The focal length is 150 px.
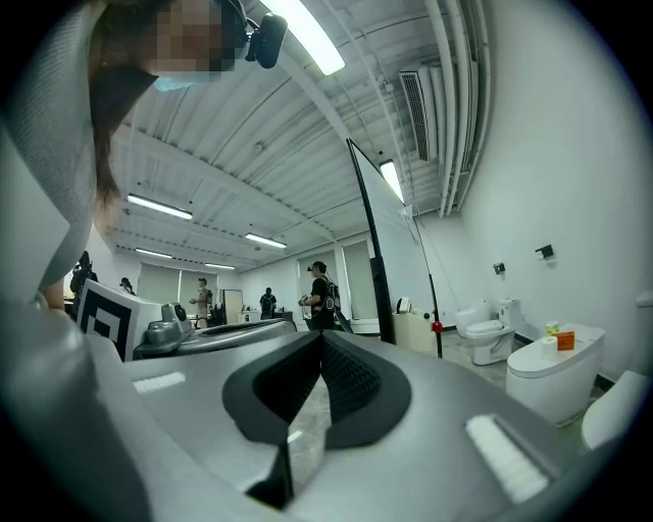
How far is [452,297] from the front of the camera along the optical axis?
2.50 m

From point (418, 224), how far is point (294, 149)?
2949 mm

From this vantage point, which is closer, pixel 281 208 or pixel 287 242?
pixel 281 208

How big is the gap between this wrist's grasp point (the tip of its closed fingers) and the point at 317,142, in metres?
2.00

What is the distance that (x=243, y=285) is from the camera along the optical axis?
5.92 m

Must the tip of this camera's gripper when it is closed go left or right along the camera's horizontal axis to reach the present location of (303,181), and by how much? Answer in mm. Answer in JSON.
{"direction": "left", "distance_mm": 326}

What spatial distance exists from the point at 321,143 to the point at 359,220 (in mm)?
2206

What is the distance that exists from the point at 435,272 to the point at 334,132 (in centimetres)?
307.3

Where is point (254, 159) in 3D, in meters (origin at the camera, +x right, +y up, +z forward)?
(-0.889, 1.214, 1.645)

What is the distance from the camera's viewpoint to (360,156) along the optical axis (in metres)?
0.62

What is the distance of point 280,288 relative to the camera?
4944 millimetres

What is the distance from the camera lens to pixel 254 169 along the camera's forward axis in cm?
180.3

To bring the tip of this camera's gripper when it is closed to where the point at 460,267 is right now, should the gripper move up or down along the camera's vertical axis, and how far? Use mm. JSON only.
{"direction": "down", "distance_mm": 170}

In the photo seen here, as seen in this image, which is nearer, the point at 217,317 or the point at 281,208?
the point at 281,208

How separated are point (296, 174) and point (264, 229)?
1.83 m

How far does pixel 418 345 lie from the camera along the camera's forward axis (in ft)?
1.05

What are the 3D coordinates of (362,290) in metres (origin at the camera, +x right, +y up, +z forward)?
(0.924, -0.842, 3.750)

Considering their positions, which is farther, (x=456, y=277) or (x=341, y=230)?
(x=341, y=230)

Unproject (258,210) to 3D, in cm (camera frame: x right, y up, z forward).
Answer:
(-125.7, 86.2, 269.8)

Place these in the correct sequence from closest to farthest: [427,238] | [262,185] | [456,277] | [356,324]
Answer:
[262,185] < [456,277] < [427,238] < [356,324]

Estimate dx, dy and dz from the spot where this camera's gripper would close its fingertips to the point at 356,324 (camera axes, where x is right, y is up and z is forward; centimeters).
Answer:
(76.7, -163.4, 347.6)

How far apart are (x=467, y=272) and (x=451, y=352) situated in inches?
64.07

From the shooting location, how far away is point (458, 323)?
78.13 inches

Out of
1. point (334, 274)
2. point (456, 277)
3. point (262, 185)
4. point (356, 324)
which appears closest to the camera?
point (262, 185)

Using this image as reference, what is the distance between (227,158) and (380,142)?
6.240ft

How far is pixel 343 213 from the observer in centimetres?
318.3

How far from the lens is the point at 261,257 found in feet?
17.44
